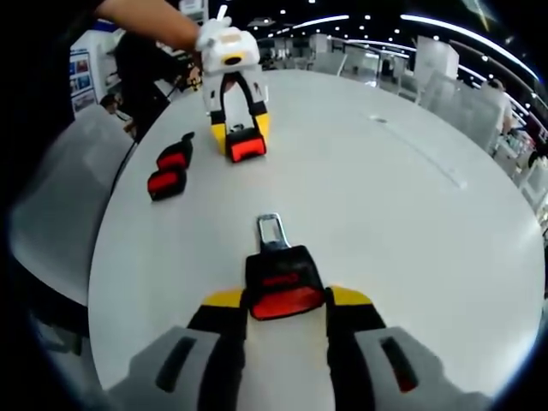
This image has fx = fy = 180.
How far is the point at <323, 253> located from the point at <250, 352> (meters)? 0.101
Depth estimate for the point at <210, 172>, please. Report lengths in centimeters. 23.4
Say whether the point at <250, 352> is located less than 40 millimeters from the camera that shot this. no
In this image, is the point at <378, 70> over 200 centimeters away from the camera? yes
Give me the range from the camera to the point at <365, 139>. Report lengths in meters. 0.285
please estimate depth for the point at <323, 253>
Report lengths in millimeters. 150
